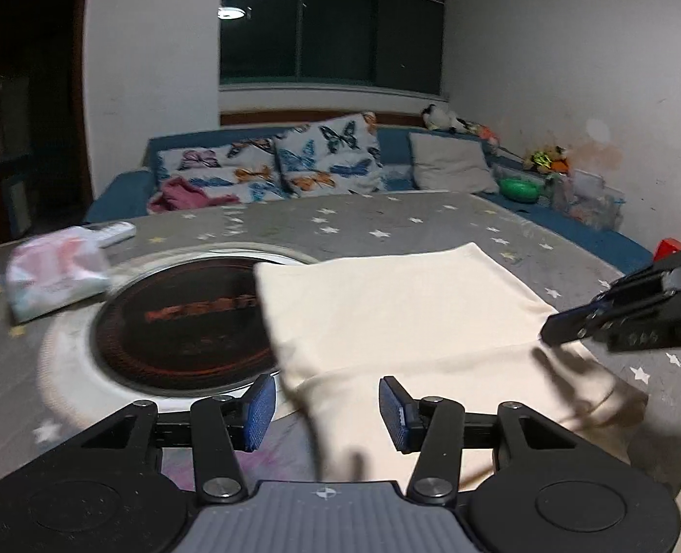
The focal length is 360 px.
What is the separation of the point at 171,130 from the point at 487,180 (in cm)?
195.2

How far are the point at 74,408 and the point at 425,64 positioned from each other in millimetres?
3439

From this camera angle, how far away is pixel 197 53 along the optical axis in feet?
5.219

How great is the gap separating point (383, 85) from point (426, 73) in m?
0.470

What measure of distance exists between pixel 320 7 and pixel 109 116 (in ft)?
5.963

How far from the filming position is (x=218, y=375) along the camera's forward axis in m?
0.252

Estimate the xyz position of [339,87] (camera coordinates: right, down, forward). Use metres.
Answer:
(0.003, -1.427, 2.466)

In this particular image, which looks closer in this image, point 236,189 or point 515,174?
point 236,189

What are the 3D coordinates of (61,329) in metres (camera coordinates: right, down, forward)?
(-0.274, 0.048, 0.275)

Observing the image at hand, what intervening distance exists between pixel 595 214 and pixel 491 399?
6.637ft

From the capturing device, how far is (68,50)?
83.61 inches

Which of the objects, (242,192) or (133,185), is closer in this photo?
(133,185)

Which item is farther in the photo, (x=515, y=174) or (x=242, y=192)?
(x=515, y=174)

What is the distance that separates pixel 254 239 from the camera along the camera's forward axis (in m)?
0.477

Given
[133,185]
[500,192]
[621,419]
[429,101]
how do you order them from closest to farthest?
[621,419], [133,185], [500,192], [429,101]

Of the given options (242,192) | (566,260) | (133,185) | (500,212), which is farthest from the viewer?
(242,192)

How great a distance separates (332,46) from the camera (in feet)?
8.126

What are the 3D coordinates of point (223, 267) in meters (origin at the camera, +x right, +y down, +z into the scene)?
(-0.137, -0.011, 0.408)

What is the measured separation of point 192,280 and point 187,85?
178.7 centimetres

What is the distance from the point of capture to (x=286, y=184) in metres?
1.901

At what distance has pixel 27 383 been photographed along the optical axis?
0.669ft

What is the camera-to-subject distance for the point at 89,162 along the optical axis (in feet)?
5.192

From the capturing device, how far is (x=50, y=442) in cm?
16.4
